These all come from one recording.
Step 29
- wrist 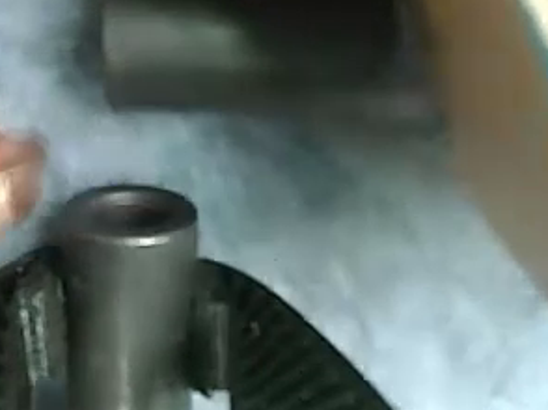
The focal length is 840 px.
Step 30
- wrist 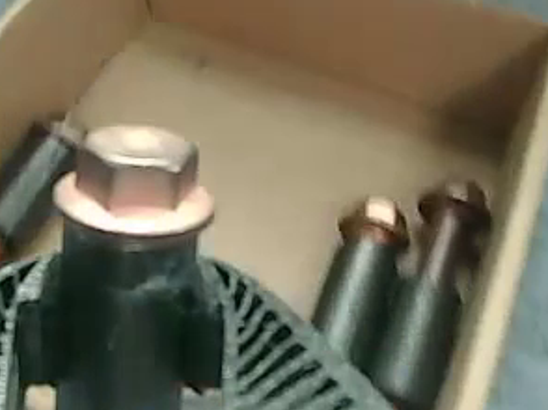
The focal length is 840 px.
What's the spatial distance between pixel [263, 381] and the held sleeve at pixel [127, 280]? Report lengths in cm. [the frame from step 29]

approx. 2.1cm

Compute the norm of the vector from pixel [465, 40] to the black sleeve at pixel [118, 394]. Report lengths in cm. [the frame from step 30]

approx. 18.7cm

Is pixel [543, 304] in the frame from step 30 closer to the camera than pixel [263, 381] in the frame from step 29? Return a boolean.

false

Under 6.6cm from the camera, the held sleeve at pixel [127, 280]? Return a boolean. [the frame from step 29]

false

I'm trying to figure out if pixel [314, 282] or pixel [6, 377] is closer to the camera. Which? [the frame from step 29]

pixel [6, 377]

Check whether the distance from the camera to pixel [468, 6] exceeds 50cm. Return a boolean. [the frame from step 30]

false

